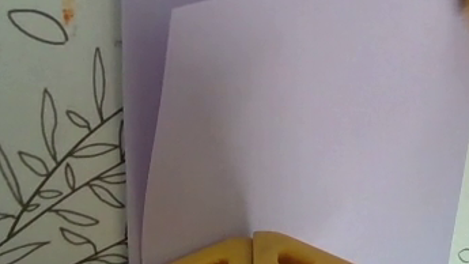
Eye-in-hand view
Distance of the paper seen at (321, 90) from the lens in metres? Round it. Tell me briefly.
0.10 meters from the camera.

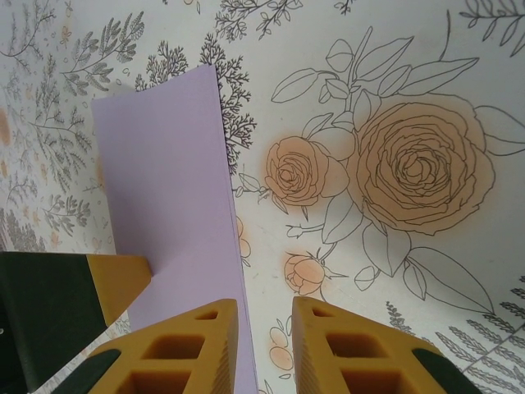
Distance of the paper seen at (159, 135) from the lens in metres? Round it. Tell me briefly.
0.17 meters from the camera.

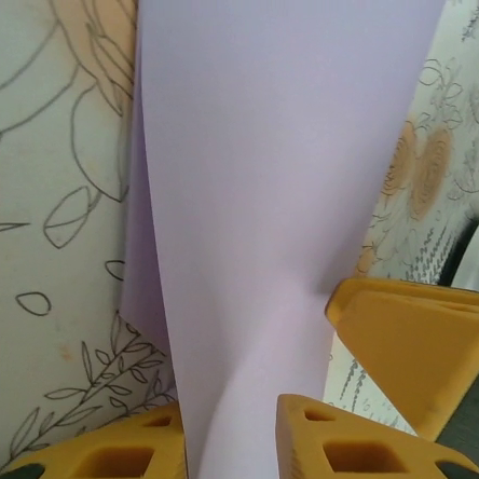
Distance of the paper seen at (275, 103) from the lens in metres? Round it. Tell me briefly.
0.09 meters from the camera.

